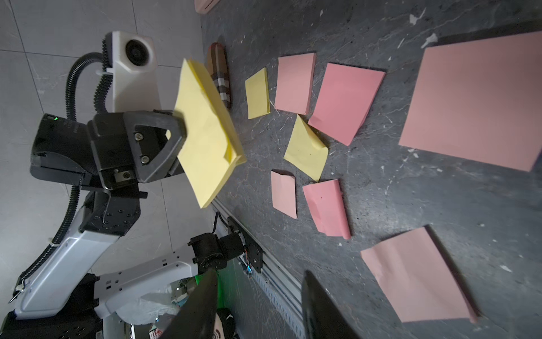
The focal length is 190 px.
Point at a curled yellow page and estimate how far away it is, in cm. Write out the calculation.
Pixel: (211, 153)
Edges: (180, 76), (223, 186)
Apparent size = √((223 - 180)² + (186 - 76)²) = 118 px
True size ≈ 8.8 cm
Depth = focal length × true size / apparent size = 190 × 8.8 / 118 = 14.2 cm
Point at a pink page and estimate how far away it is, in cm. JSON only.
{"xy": [351, 85], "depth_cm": 22.9}
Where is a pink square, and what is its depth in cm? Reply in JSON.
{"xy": [296, 66], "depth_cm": 29.7}
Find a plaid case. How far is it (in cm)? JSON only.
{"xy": [217, 67], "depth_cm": 47.4}
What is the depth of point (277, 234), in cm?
41.8
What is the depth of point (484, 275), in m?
0.160
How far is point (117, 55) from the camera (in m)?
0.181
